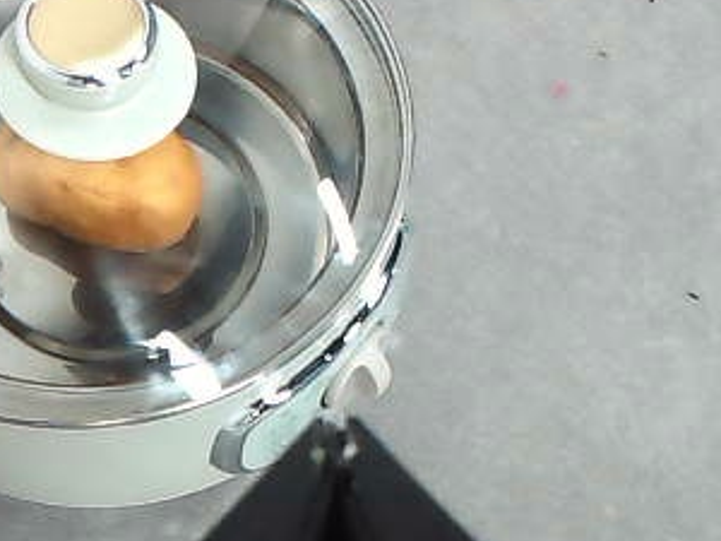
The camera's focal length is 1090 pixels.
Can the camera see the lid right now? yep
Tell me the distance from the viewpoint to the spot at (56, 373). 17.7 in
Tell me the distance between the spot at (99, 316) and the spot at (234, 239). 2.8 in
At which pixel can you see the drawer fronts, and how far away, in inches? not in the image
